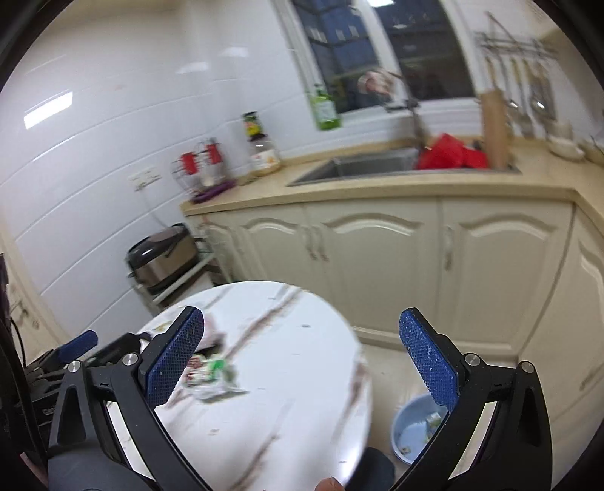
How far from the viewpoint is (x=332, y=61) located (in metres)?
1.018

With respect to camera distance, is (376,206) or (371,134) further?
(371,134)

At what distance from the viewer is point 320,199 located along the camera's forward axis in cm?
70.5

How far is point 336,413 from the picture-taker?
219 mm

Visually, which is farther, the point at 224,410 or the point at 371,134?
the point at 371,134

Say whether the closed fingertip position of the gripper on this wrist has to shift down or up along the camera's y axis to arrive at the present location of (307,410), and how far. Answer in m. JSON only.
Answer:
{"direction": "down", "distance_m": 0.170}

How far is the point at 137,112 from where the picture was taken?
94.9 cm

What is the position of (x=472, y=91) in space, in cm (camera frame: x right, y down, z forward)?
(80.3, -70.4, 67.7)

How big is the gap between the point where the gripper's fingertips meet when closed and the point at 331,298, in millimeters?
863

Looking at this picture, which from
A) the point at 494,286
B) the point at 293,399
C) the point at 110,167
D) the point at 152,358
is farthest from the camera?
the point at 110,167

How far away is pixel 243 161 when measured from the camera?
1338 millimetres

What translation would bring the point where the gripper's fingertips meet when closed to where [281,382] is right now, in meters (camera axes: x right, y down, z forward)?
(-0.026, 0.157, 0.153)

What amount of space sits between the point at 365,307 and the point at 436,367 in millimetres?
867

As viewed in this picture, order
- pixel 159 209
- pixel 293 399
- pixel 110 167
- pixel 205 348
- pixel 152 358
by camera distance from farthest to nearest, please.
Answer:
pixel 159 209
pixel 110 167
pixel 205 348
pixel 293 399
pixel 152 358

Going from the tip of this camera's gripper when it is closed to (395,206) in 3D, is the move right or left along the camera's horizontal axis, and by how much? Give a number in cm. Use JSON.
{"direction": "right", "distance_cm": 26.0}

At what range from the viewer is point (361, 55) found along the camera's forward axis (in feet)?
3.023

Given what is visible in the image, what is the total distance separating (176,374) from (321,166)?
1.038m

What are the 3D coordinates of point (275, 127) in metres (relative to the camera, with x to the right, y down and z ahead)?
(-0.146, -0.706, 1.294)

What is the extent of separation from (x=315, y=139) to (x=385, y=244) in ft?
2.673

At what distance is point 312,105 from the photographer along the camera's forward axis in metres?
1.108

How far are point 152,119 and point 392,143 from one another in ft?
4.421

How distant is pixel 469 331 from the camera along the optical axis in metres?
0.653

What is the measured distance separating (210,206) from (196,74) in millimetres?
965

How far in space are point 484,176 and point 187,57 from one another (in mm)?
1776

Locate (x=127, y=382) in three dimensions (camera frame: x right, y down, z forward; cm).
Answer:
(-5.5, 4.5, 4.9)

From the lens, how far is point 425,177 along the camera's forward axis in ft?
1.748
